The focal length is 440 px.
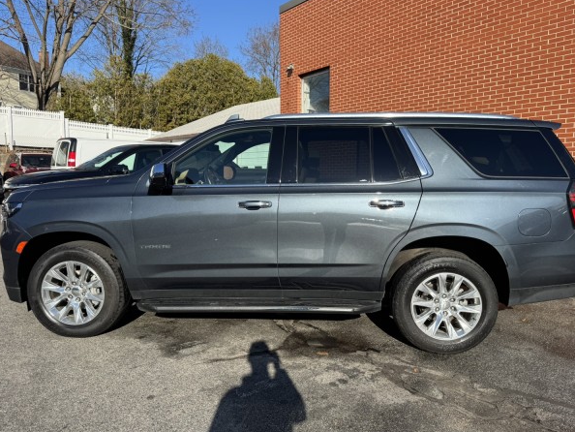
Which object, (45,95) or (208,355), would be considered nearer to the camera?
(208,355)

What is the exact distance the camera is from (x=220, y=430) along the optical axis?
8.62 feet

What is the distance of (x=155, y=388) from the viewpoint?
10.2 feet

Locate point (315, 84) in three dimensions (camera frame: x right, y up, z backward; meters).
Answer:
(0.66, 3.12, -10.52)

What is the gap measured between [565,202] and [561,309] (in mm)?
1895

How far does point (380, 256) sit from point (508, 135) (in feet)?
5.04

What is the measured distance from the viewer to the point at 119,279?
3.85 meters

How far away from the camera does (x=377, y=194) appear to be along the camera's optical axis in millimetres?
3596

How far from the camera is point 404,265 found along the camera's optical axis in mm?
3688

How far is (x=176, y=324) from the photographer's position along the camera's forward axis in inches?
170

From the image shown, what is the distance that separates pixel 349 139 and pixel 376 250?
100 cm

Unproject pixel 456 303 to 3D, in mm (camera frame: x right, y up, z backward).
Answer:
(1402, -727, -3636)

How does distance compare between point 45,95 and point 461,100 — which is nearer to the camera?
point 461,100

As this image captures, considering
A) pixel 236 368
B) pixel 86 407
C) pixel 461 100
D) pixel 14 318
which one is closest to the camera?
pixel 86 407

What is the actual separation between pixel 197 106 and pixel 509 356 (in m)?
32.4

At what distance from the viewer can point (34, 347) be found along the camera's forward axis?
3.78 metres

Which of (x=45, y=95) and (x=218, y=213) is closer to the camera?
(x=218, y=213)

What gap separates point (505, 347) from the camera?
3.82m

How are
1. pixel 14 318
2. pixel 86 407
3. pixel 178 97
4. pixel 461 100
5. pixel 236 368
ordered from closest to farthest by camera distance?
pixel 86 407 → pixel 236 368 → pixel 14 318 → pixel 461 100 → pixel 178 97

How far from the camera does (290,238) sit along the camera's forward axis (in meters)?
3.65

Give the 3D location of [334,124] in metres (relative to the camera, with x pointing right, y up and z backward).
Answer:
(0.41, 0.80, -3.87)

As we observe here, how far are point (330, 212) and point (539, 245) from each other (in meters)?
1.71

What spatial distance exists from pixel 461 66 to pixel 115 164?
256 inches
